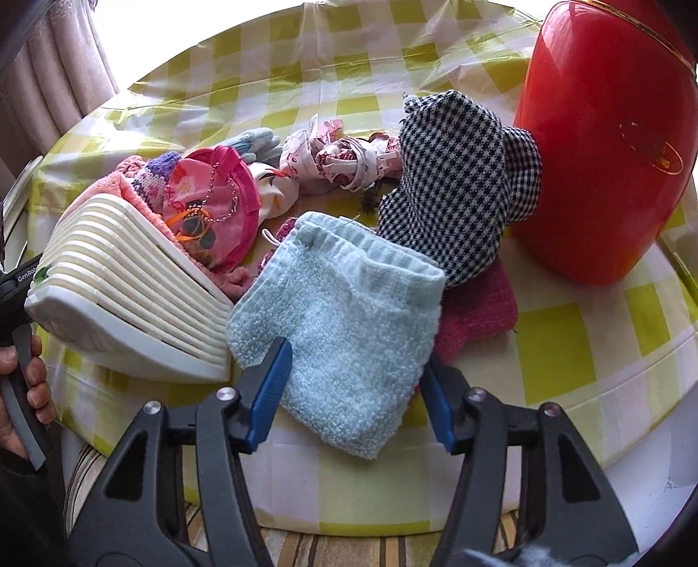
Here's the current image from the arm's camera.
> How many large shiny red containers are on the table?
There is one large shiny red container.
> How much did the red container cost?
I can't tell what it cost from the photo.
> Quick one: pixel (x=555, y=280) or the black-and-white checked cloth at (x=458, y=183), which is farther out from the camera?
Pixel (x=555, y=280)
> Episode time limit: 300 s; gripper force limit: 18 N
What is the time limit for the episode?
The episode time limit is 300 s.
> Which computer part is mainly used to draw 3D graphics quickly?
The graphics card (GPU).
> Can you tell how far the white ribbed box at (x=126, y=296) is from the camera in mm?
74 mm
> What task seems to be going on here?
A gripper seems to be picking up or sorting small cloth items on a table.
